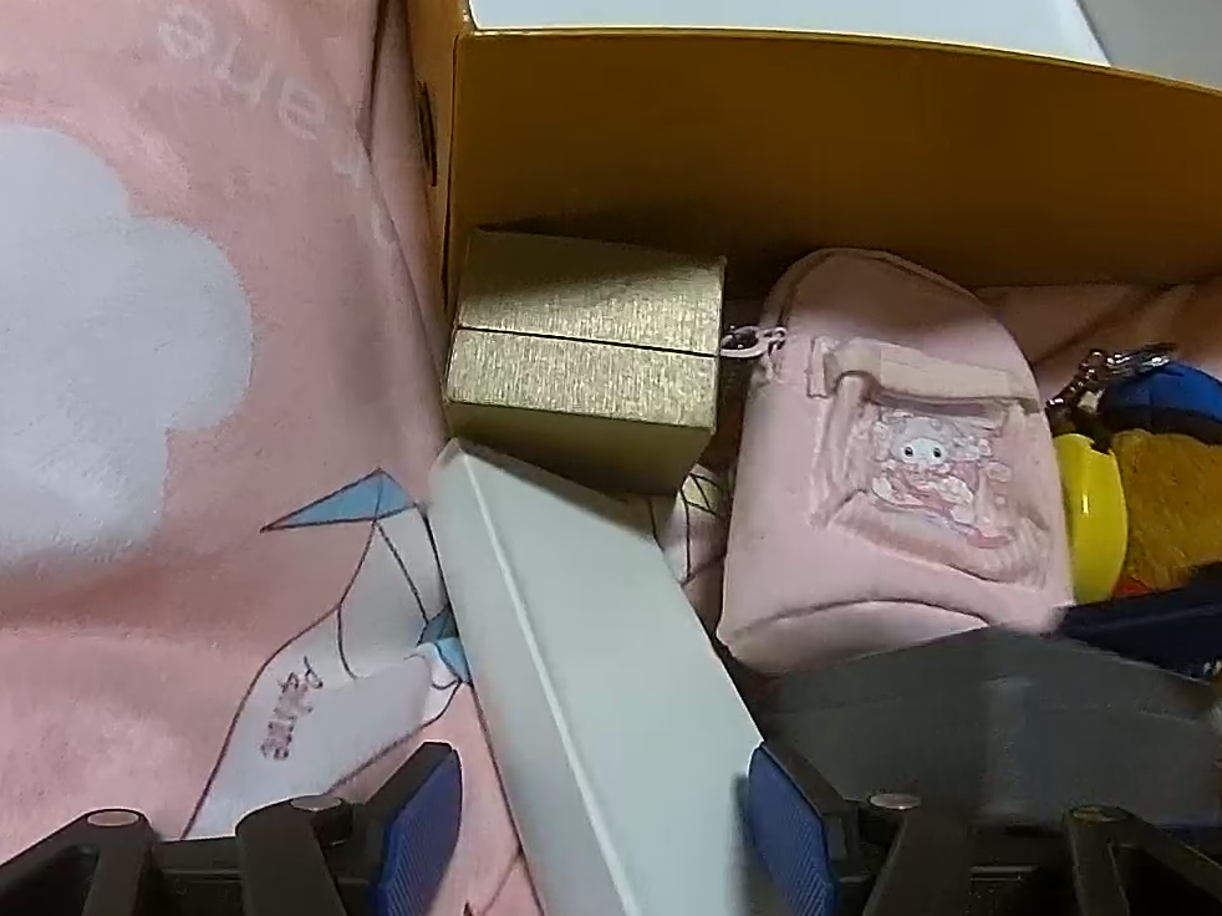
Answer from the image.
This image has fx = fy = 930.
Q1. Please work out how wide the small gold box is.
A1. 58mm

Q2. How far from the camera would you say the pink wallet is?
A2. 212mm

Q3. In terms of depth, which comes first from the camera: the pink bedspread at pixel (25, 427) or the small gold box?
A3. The pink bedspread

